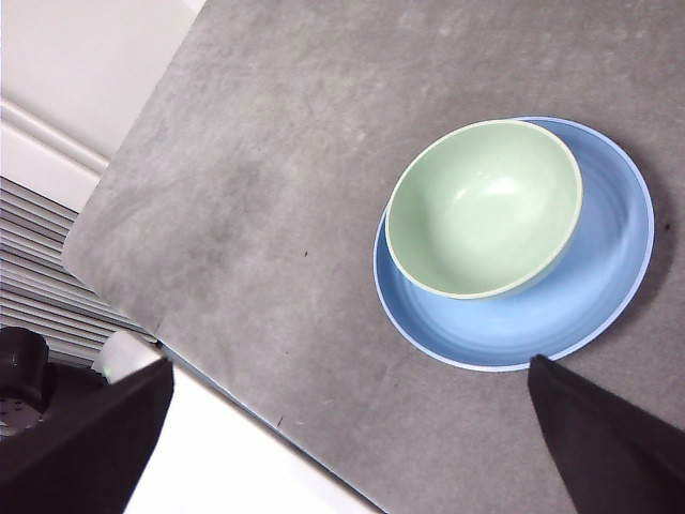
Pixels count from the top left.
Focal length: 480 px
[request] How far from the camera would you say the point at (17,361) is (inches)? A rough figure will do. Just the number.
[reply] 19
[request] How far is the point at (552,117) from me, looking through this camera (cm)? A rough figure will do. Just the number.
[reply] 39
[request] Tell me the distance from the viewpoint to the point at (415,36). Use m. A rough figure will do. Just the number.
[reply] 0.51
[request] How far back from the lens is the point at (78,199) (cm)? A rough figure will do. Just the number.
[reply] 143
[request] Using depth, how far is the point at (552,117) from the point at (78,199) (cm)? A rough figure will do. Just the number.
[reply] 142
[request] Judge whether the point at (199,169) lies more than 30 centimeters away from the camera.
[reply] yes
